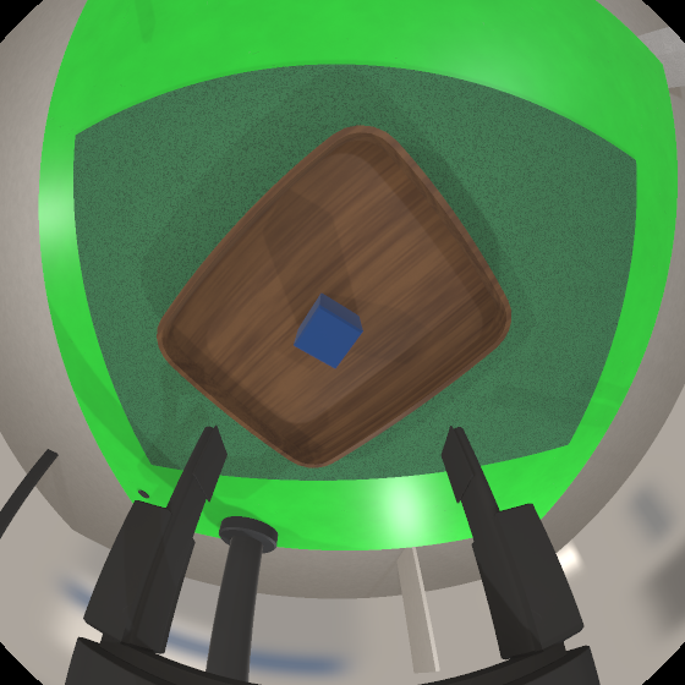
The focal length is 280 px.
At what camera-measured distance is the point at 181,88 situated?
13.0 centimetres

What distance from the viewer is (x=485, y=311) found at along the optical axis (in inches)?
8.35

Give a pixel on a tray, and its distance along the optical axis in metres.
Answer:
(360,261), 0.194 metres

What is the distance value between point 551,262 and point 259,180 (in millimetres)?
248

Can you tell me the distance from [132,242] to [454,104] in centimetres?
27.5

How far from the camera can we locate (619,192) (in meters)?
0.162

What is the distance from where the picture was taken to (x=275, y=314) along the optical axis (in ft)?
0.684

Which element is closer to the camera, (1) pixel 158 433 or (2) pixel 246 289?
(2) pixel 246 289

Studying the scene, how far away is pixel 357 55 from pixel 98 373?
1.271 feet

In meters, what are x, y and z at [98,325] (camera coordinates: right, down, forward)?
(-0.242, -0.016, 0.207)

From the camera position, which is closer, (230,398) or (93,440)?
(230,398)

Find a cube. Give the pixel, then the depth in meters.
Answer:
(328, 332), 0.180 meters

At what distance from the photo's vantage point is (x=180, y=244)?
18.4 cm

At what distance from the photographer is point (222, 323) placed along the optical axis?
0.209 metres

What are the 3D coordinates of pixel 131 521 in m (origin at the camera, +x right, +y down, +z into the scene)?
(-0.072, 0.061, 0.064)

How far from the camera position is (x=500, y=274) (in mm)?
202

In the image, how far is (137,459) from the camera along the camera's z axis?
287 mm

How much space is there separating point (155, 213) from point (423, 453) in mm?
339

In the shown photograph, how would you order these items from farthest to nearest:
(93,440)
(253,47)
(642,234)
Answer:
1. (93,440)
2. (642,234)
3. (253,47)
